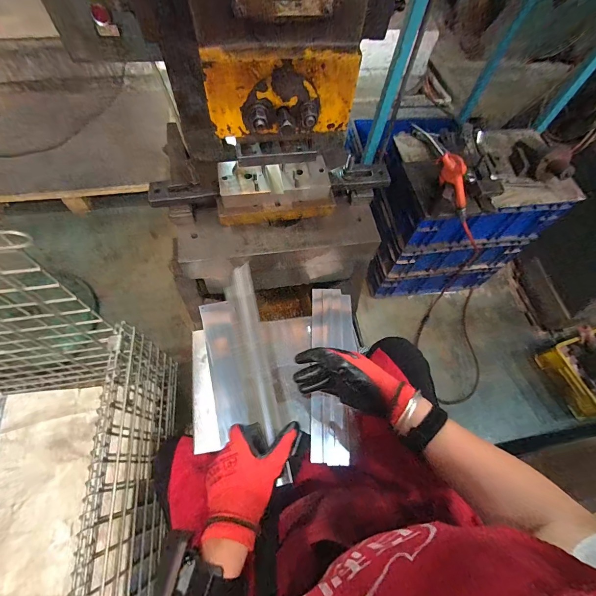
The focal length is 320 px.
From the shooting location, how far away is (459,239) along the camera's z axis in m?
0.99

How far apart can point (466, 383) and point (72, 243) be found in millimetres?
1546

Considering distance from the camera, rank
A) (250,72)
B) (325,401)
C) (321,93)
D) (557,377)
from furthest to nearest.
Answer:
(557,377) → (325,401) → (321,93) → (250,72)

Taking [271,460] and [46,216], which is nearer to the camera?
[271,460]

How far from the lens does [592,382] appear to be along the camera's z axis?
1.05m

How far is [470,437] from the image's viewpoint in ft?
1.25

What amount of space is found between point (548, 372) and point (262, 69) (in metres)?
1.31

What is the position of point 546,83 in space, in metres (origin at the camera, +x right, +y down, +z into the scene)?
(1.164, -1.003, 1.515)

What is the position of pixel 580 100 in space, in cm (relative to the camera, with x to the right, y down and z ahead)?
(90.0, -63.1, 103.4)

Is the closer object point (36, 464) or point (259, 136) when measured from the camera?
point (259, 136)

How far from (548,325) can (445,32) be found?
6.449 feet

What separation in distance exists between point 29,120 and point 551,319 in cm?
233.8

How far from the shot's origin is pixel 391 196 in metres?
1.03

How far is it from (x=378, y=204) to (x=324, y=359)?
800mm

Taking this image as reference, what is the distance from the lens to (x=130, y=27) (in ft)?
1.60

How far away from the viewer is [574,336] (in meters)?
1.13

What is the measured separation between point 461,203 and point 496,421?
81.6 centimetres

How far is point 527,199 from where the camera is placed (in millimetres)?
909

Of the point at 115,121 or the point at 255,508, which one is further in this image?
the point at 115,121

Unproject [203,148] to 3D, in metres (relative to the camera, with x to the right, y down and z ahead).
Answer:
(-0.185, -0.292, 0.634)

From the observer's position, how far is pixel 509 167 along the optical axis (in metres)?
0.93

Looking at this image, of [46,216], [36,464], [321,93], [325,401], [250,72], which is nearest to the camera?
[250,72]

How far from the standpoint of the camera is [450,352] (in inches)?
46.36
